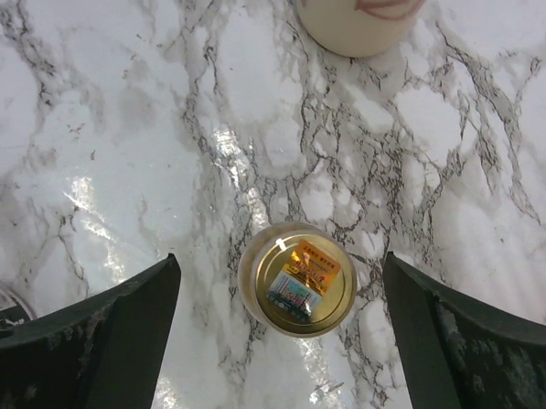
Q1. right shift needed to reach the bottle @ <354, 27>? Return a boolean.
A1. True

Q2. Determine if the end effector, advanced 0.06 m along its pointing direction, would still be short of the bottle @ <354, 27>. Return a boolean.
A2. True

